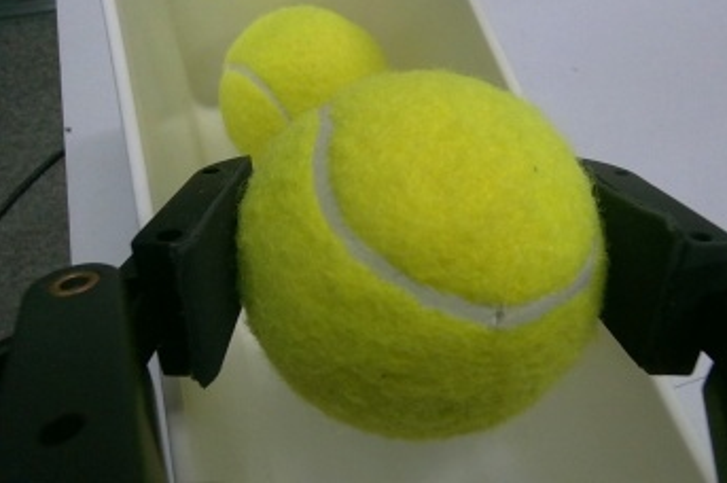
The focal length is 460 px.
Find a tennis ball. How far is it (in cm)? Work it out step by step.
Pixel: (302, 54)
Edges: (223, 113), (351, 22)
Span in the image = sqrt((351 - 223)^2 + (113 - 22)^2) = 157 px
Physical span: about 5.4 cm
Depth = focal length * physical span / span in the image = 460 * 5.4 / 157 = 15.8 cm
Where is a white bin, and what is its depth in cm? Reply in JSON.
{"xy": [603, 433], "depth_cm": 11.4}
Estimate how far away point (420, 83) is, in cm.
6.6
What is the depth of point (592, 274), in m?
0.065
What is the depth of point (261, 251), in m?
0.064
